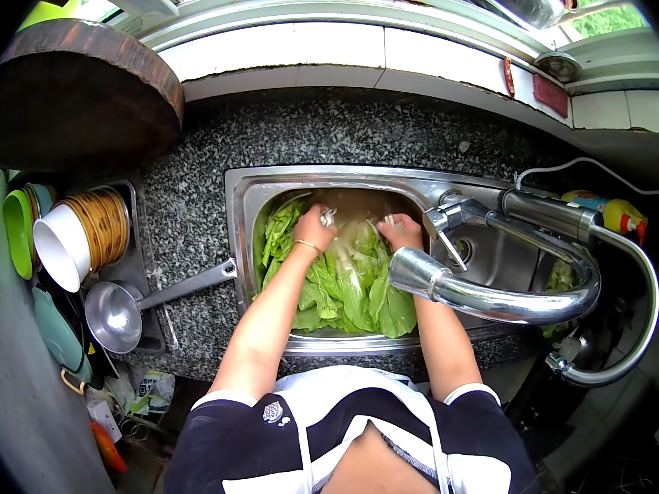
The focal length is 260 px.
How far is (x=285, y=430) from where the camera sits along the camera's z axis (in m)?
0.195

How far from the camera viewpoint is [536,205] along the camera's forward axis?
1.028 ft

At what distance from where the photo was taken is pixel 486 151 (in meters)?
0.384

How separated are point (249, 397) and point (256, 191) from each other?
32.1 centimetres

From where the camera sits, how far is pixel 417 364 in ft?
1.669

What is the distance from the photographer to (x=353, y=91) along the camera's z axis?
1.002 ft

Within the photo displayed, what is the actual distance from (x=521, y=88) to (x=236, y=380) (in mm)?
543

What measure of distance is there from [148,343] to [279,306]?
0.375 meters

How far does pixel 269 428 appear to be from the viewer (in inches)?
7.72

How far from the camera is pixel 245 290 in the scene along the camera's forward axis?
17.96 inches

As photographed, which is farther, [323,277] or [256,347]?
[323,277]

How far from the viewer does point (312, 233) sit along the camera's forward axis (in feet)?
1.535

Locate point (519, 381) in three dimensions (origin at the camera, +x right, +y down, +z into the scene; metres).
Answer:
(0.780, 0.544, 0.712)

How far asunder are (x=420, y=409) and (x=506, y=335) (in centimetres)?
43.8

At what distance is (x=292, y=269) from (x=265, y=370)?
169 millimetres

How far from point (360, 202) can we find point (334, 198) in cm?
5.6

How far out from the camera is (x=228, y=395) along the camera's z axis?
23.9 cm

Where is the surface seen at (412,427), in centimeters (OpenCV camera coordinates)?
(8.5, 18.5, 20.3)

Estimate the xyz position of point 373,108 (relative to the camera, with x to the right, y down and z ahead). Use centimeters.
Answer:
(7.0, -22.6, 36.5)
